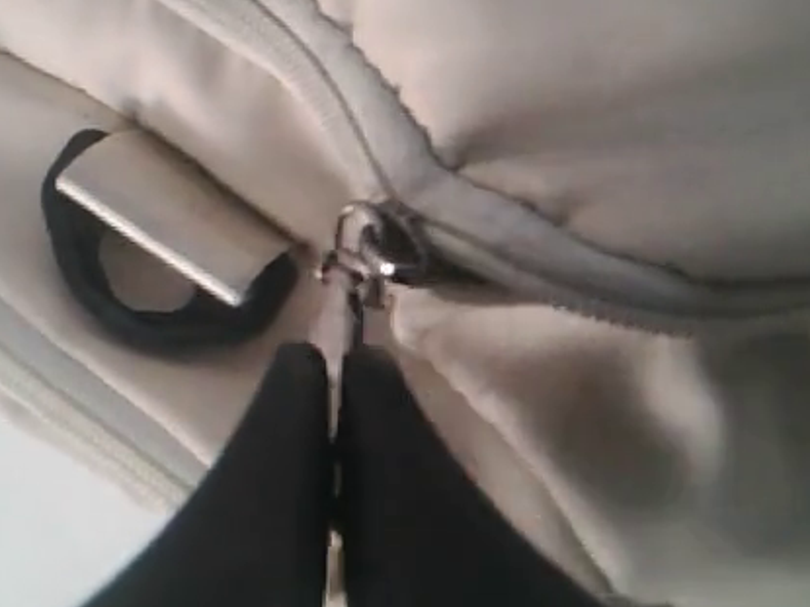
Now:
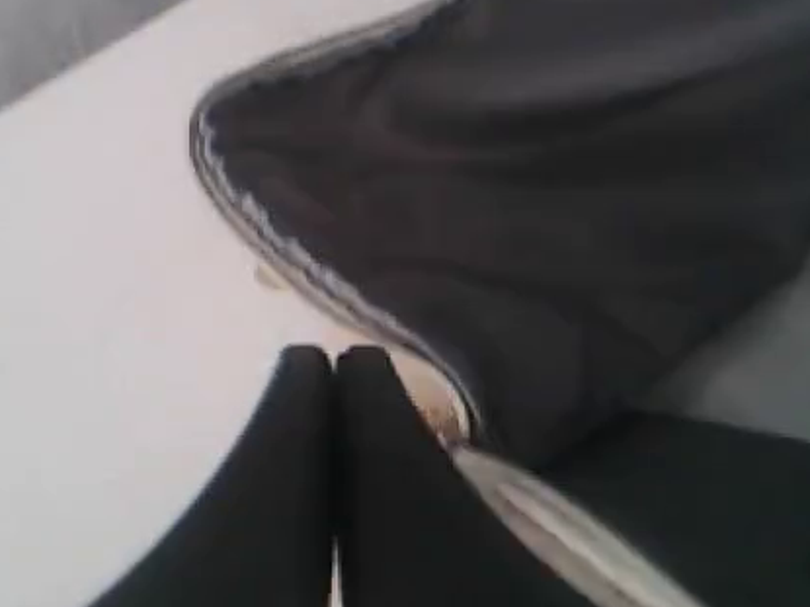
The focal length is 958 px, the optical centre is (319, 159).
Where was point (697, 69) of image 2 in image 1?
out of view
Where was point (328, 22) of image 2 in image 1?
out of view
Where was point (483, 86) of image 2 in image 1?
out of view
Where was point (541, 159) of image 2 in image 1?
out of view
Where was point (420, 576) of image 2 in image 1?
on the gripper
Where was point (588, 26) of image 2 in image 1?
out of view
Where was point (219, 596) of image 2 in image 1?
on the gripper
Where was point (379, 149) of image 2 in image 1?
out of view
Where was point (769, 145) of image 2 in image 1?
out of view
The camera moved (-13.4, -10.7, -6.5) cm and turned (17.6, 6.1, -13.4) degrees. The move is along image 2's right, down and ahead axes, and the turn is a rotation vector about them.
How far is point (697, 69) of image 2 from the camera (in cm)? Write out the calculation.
Same point in image 1: out of view, so can't triangulate
Depth by eye: about 36.5 cm
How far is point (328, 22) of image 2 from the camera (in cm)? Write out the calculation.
Same point in image 1: out of view, so can't triangulate
Depth by eye: about 53.8 cm
